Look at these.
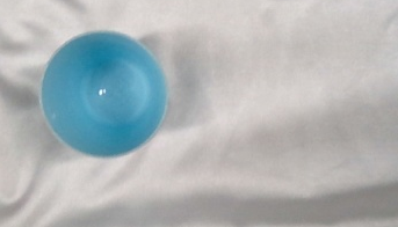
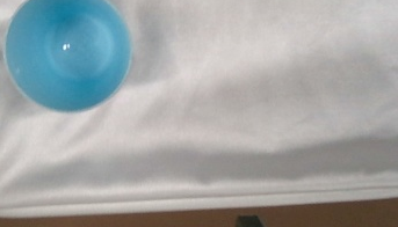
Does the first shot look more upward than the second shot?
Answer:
yes
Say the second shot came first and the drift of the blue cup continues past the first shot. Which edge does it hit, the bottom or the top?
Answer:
the bottom
